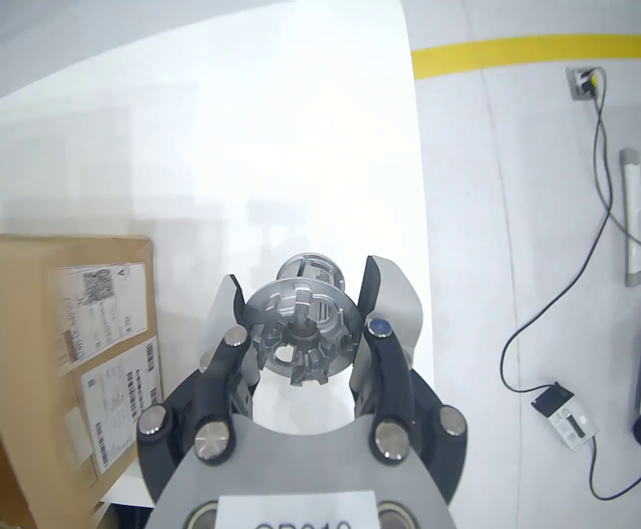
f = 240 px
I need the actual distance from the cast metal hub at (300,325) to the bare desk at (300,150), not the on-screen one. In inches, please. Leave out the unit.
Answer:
7.7
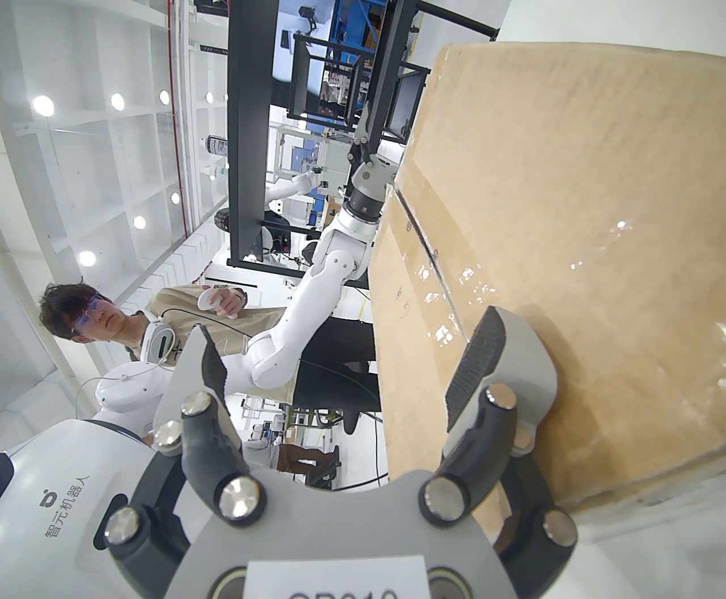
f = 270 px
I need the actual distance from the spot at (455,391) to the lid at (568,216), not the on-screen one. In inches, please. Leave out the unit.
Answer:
3.1
